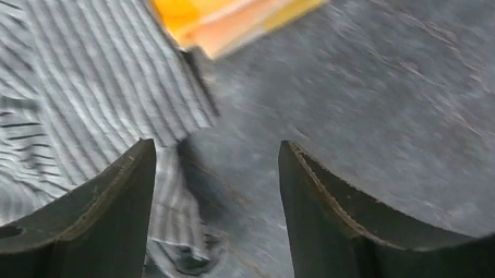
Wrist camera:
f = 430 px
> Which side would I find the striped garment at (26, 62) on relative to my fingers, left or right?
left
> From where this photo was taken, how far away is the striped garment? A rough figure will do. Spell it out.
two hundred seven millimetres
